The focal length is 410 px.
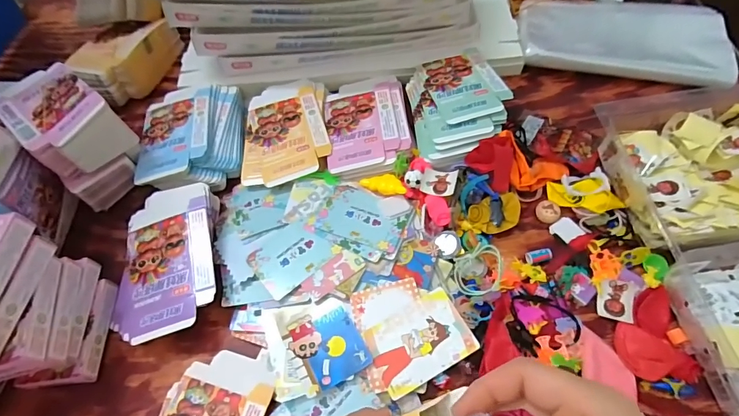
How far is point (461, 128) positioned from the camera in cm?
42.9

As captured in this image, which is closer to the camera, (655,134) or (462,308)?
(462,308)

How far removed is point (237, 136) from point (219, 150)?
34mm

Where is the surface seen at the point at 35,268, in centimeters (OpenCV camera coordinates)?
(-27.0, 4.9, 32.9)

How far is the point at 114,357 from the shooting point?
388 mm

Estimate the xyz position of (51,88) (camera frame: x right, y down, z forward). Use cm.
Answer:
(-34.2, -12.8, 43.7)

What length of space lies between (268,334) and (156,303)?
0.11m

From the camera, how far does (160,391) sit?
369mm

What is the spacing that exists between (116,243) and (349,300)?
0.28m

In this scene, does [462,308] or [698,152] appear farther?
[698,152]

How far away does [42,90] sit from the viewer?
44.3 centimetres

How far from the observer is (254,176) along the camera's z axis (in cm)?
46.2

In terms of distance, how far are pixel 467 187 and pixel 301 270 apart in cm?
18.5

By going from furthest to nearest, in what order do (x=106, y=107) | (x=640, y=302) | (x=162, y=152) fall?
(x=162, y=152)
(x=106, y=107)
(x=640, y=302)

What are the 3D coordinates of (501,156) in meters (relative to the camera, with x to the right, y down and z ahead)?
(0.132, -0.051, 0.409)

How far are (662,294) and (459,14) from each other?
1.192 ft

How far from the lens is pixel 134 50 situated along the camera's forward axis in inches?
21.49

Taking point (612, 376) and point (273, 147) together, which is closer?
point (612, 376)

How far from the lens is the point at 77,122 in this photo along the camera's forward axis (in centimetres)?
40.6

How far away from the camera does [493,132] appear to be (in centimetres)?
42.3

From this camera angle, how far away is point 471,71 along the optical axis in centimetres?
48.0

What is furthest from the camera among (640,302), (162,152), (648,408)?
(162,152)

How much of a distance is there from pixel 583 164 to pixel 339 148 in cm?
26.4
